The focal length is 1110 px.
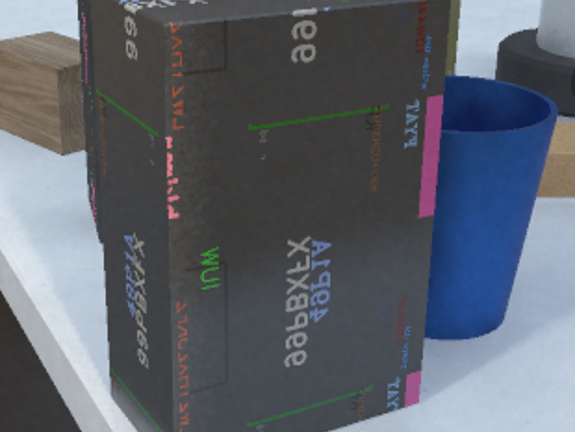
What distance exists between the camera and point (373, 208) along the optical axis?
14.56 inches

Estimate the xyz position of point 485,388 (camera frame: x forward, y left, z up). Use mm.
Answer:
(426, -77, -67)

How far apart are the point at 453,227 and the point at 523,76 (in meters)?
0.35

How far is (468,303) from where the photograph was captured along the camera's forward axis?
45.2 cm

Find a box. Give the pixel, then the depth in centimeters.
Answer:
(266, 203), 34.7 centimeters

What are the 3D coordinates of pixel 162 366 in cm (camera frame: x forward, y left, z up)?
(35.9, 4.1, -4.9)

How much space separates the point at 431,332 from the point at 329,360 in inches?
3.48

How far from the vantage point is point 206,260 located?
344mm

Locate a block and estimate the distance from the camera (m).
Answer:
(36, 89), 0.656 m

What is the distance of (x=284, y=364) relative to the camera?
0.38 metres

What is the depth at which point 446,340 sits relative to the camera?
46.1 cm

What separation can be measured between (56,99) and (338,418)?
0.32 meters

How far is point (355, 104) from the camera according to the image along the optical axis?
351mm

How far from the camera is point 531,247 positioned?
0.55m

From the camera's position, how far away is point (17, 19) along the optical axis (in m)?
0.97
